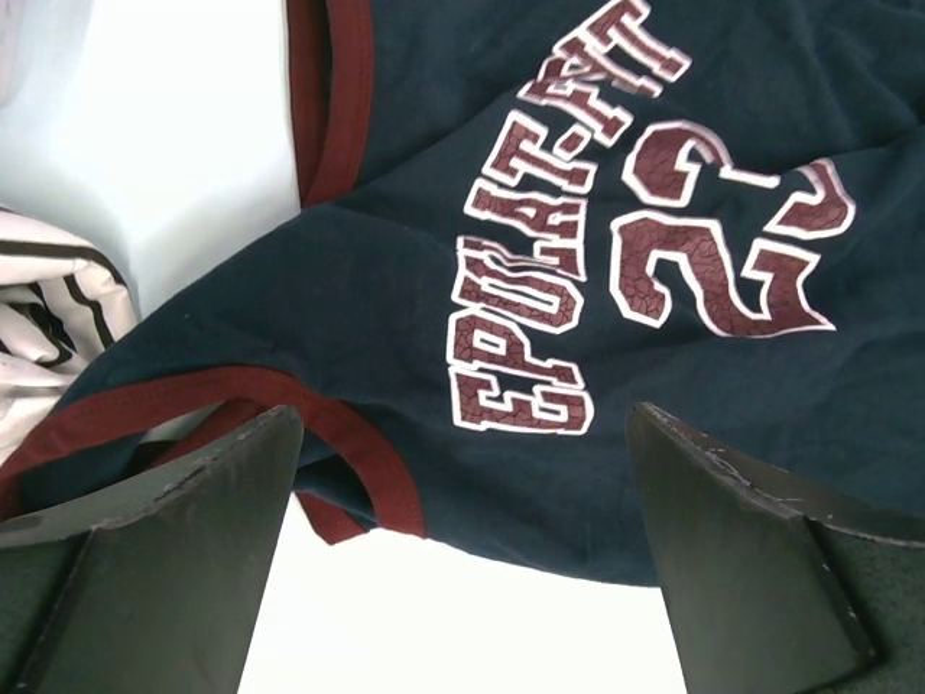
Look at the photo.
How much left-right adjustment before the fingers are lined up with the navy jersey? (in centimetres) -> Estimate: 7.4 cm to the right.
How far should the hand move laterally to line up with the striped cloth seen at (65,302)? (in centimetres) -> Maybe 15.5 cm to the left.
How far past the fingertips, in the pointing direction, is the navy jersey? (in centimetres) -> About 13.0 cm along the axis.
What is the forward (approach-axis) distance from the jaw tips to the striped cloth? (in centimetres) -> The striped cloth is 6.8 cm ahead.
